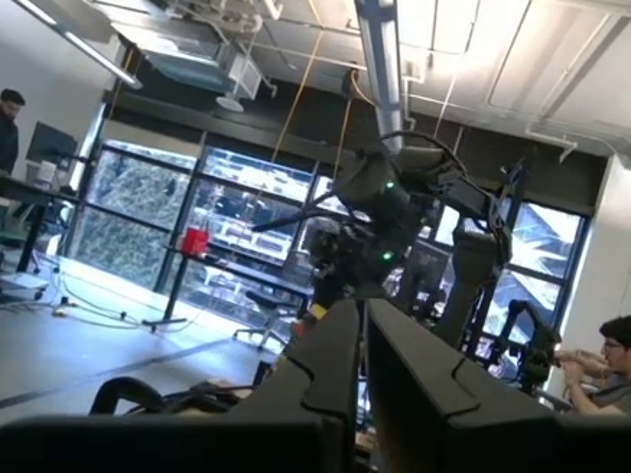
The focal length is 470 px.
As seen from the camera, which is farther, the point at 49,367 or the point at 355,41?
the point at 355,41

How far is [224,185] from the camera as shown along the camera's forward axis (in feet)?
16.390

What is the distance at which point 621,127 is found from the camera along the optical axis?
3.782 meters

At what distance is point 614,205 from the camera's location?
3.951 m

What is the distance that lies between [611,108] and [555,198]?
0.964 meters

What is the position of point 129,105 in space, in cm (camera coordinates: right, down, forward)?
(-210.6, -147.8, 532.3)

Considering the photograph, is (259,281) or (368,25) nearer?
(368,25)

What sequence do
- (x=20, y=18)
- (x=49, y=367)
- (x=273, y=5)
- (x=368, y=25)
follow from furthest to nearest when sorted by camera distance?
(x=20, y=18) > (x=273, y=5) > (x=49, y=367) > (x=368, y=25)

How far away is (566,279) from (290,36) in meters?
3.284

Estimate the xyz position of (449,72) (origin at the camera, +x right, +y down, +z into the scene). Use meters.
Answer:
(1.103, -1.345, 3.822)

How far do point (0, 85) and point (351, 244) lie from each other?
15.820 feet

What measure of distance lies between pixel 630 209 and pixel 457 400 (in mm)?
4678

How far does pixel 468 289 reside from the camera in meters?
0.741

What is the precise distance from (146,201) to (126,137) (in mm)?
791

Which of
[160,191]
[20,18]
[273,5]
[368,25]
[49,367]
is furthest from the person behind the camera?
[160,191]

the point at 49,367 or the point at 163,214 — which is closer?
the point at 49,367

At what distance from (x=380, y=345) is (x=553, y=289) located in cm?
468.2

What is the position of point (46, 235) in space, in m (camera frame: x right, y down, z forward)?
(-2.806, -0.007, 4.912)

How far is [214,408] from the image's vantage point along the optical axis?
77.8 centimetres

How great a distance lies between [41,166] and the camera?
426.4 centimetres

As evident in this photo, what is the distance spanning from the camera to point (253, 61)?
188.19 inches

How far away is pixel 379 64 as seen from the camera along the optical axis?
3.029m

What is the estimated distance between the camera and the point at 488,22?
10.213ft
